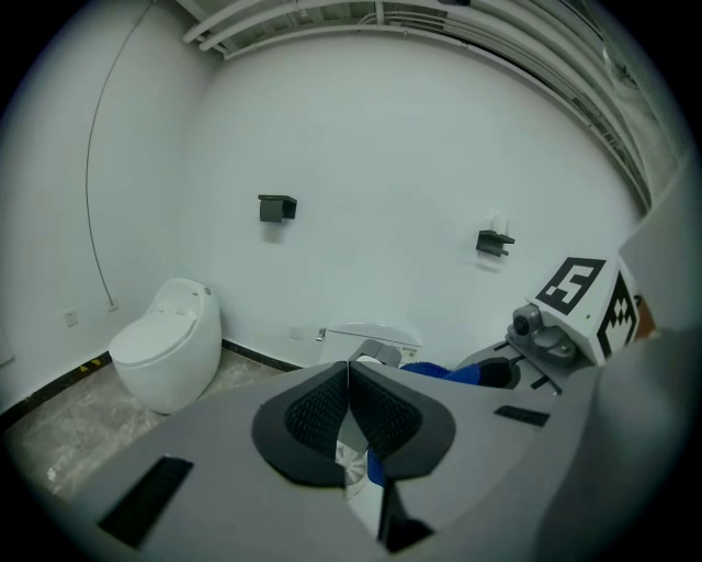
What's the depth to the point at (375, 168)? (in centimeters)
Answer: 68.7
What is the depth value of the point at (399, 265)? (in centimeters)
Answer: 78.1
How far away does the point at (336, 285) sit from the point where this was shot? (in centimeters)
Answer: 85.4
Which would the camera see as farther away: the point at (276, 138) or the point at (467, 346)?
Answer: point at (467, 346)
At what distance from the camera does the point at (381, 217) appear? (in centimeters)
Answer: 74.1
